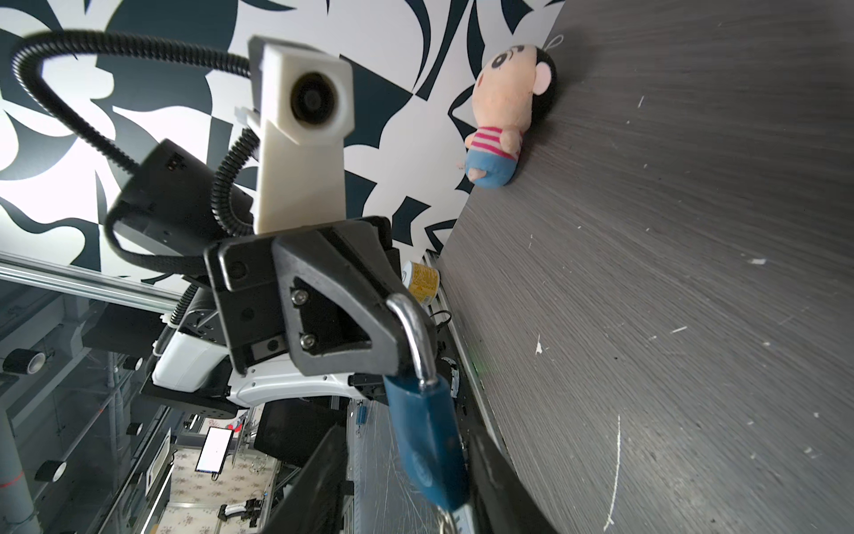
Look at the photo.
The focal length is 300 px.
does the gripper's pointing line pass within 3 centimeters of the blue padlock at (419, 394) yes
